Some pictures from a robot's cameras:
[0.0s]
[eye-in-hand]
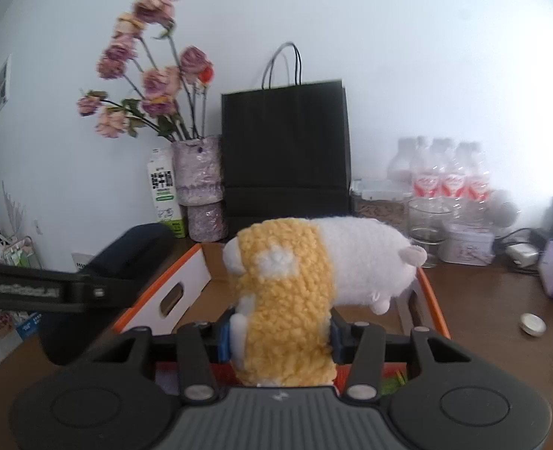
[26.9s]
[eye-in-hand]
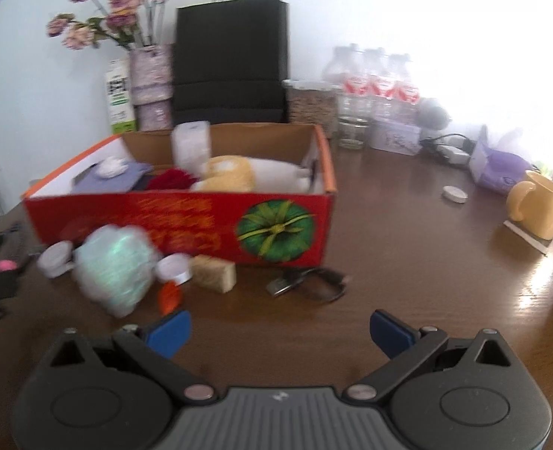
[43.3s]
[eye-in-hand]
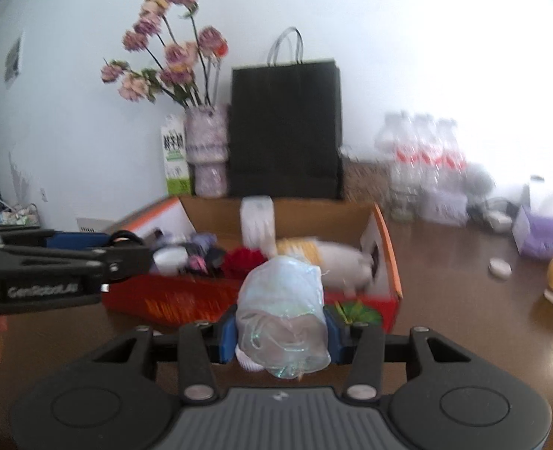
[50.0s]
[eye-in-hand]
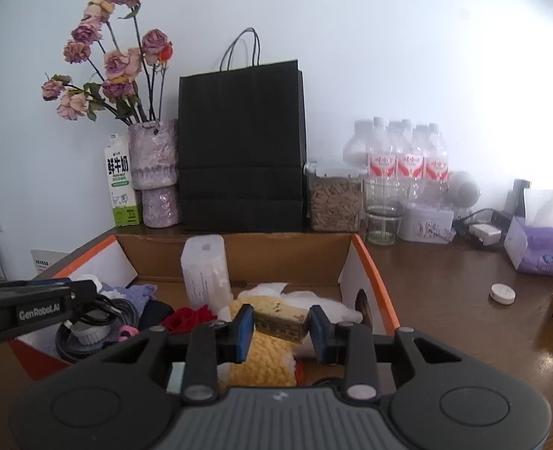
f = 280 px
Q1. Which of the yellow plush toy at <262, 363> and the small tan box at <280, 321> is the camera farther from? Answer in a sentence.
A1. Of the yellow plush toy at <262, 363> and the small tan box at <280, 321>, the one sitting further away is the yellow plush toy.

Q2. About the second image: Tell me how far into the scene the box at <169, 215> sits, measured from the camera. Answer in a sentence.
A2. Seen from the camera, the box at <169, 215> lies at a depth of 20.6 cm.

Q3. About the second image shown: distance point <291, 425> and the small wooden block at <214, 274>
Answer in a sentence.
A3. The distance separating point <291, 425> and the small wooden block at <214, 274> is roughly 16.7 cm.

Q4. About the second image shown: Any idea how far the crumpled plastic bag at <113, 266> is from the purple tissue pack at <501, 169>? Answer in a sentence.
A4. distance from the crumpled plastic bag at <113, 266> to the purple tissue pack at <501, 169> is roughly 58.9 cm

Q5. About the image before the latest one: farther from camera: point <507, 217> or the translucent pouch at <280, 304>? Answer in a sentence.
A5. For point <507, 217> versus the translucent pouch at <280, 304>, the deeper object is point <507, 217>.

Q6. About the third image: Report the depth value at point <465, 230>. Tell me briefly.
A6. The distance from the camera to point <465, 230> is 48.0 cm.

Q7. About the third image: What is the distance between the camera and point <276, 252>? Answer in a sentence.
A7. From where the picture was taken, point <276, 252> is about 30.4 cm away.

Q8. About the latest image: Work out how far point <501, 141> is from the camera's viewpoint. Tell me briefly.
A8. The scene depth at point <501, 141> is 48.4 cm.

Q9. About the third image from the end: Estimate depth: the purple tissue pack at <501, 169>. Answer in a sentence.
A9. The purple tissue pack at <501, 169> is at a depth of 38.5 cm.

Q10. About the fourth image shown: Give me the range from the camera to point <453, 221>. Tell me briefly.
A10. Point <453, 221> has a depth from the camera of 51.6 cm.

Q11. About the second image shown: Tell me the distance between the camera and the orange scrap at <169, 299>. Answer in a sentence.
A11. The picture puts the orange scrap at <169, 299> at a depth of 18.9 cm.

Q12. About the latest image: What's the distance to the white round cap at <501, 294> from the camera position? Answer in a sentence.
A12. The z-distance from the camera to the white round cap at <501, 294> is 27.2 cm.

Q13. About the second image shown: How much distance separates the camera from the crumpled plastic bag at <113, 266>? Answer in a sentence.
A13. The crumpled plastic bag at <113, 266> appears at a camera distance of 16.1 cm.

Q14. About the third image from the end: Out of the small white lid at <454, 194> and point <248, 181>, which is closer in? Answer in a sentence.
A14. Weighing the small white lid at <454, 194> against point <248, 181> for camera distance, the nearer is point <248, 181>.

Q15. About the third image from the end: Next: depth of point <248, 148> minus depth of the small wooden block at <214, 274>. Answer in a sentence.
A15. Taking the small wooden block at <214, 274> as the reference, point <248, 148> is farther away by 20.2 cm.

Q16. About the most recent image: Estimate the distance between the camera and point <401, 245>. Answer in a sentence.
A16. Relative to the camera, point <401, 245> sits at a depth of 45.9 cm.

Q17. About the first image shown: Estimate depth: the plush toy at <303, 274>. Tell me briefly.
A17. The depth of the plush toy at <303, 274> is 12.3 cm.

